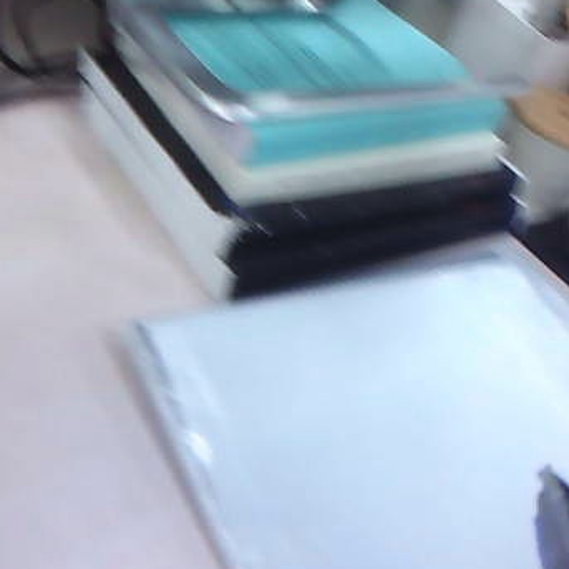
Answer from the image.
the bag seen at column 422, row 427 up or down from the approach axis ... Down.
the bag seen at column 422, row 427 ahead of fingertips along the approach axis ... 24.6 cm.
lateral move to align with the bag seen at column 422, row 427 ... Right by 6.5 cm.
